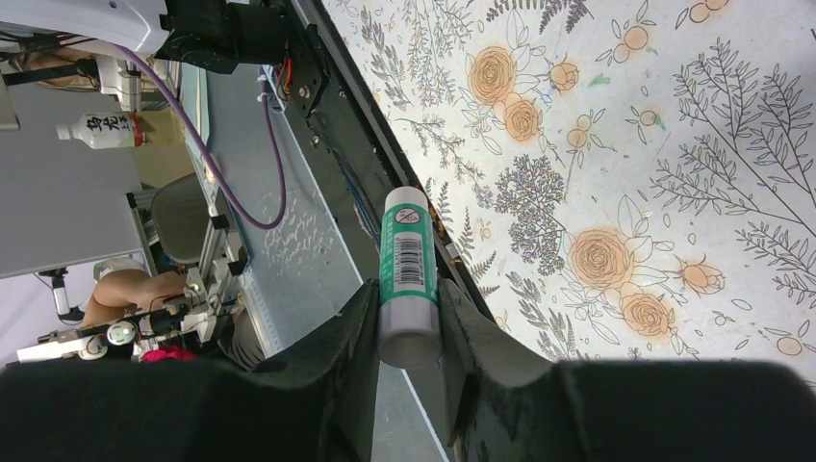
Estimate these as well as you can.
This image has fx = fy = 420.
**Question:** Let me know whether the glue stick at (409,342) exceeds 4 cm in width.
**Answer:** no

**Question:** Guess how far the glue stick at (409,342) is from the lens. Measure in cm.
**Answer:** 11.8 cm or so.

